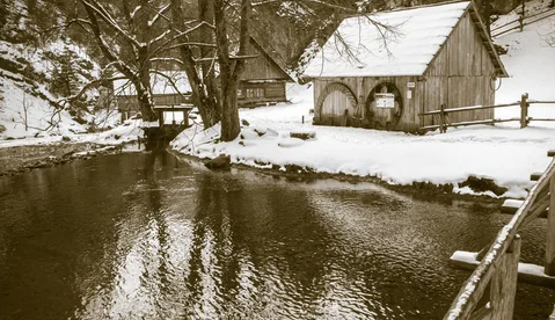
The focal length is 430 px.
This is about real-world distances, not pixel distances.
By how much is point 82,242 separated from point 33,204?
15.1ft

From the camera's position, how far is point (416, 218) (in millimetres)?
10683

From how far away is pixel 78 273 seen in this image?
8.51 meters

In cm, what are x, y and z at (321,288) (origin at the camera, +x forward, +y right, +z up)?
(739, 77, -223)

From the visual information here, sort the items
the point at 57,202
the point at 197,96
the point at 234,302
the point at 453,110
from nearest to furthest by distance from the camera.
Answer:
1. the point at 234,302
2. the point at 57,202
3. the point at 453,110
4. the point at 197,96

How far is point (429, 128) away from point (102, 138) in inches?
808

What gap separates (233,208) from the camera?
40.7 ft

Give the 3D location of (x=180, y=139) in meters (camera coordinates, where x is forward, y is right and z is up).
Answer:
(25.13, -5.59, 1.16)

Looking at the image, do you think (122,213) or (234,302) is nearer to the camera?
(234,302)

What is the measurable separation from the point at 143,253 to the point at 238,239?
206 cm

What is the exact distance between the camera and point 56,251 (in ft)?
31.9

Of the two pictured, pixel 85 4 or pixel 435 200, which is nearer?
pixel 435 200

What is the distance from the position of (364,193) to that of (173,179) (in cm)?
732

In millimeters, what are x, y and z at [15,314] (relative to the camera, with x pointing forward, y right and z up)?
(7062, -4183, -2480)

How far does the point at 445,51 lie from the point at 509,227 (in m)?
19.6

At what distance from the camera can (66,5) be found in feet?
132

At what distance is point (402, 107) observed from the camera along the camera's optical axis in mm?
20493

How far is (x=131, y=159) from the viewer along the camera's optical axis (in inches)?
839

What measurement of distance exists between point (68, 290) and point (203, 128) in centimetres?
1714

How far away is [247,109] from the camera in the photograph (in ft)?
124

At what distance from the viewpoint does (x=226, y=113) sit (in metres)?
19.9

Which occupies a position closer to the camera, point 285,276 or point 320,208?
point 285,276

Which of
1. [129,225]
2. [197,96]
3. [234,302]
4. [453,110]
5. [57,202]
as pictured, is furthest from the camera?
[197,96]
